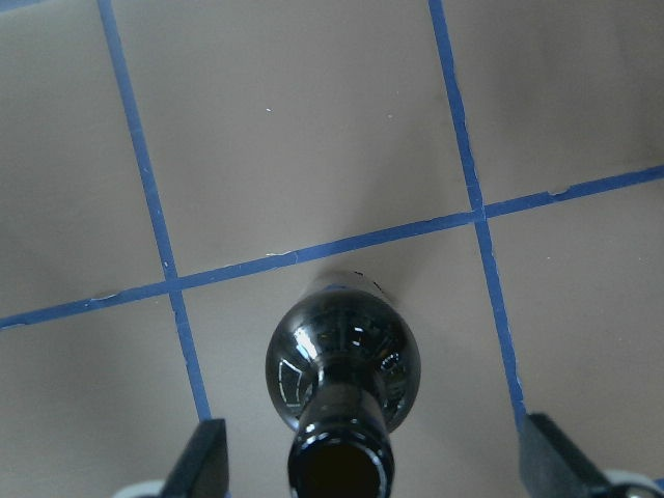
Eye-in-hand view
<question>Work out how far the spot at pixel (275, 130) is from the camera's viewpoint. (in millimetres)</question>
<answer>Maybe 365 millimetres.</answer>
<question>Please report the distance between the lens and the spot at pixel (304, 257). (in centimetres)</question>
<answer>37.0 centimetres or so.</answer>
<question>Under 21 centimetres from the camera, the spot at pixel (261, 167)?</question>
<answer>no</answer>
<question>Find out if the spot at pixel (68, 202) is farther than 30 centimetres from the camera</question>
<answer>yes</answer>
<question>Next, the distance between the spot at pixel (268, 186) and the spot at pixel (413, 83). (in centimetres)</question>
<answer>Straight line: 13.5 centimetres.</answer>
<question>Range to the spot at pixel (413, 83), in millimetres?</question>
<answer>I'd estimate 361 millimetres.</answer>
